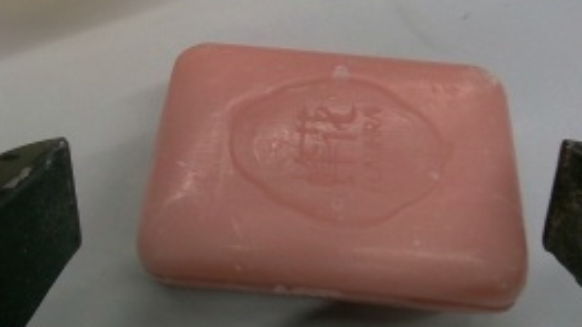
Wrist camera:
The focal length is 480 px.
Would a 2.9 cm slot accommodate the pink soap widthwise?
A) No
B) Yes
A) No

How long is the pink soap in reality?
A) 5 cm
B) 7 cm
B) 7 cm

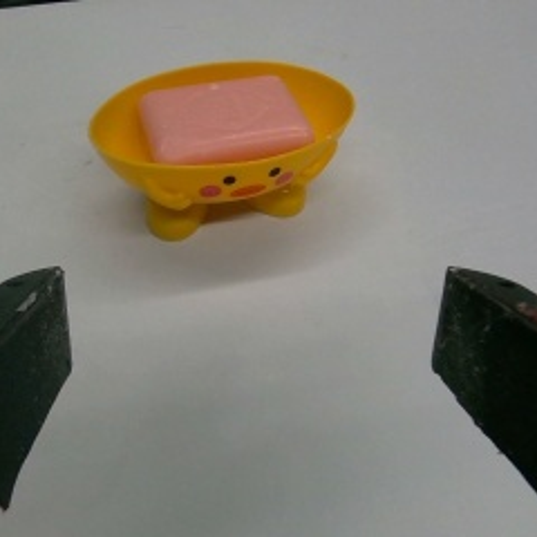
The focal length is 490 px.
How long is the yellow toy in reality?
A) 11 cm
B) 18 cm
A) 11 cm

